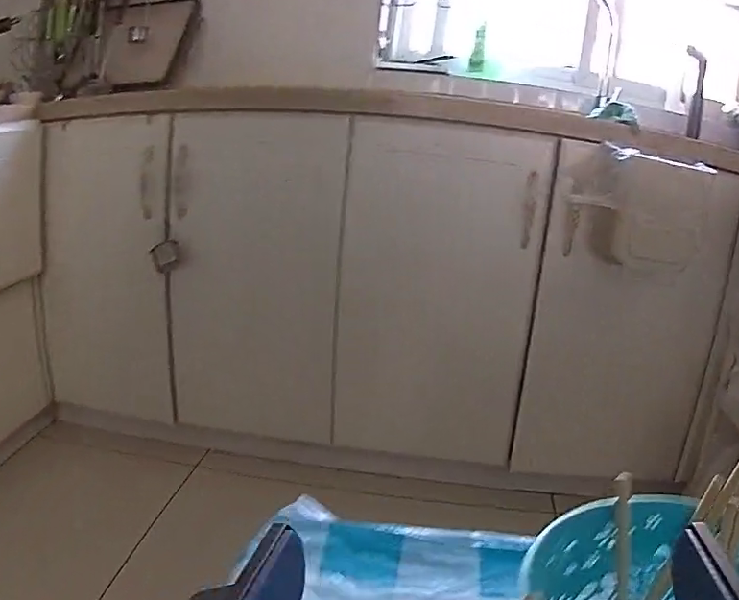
Q1. In this picture, how far from the camera is point column 382, row 102 in cm?
A1. Around 102.6cm.

Q2. At what distance from the camera does point column 627, row 366 appear in cm?
A2. 105.2cm, roughly.

Q3. Quick one: depth of point column 158, row 252 in cm?
A3. The depth is 114.4cm.

Q4. How much farther off is point column 198, row 527 than point column 423, row 564 in cm?
A4. Close to 66.3cm.

Q5. Checking: how far is point column 167, row 178 from my camera right now in cm?
A5. Looks like 112.1cm.

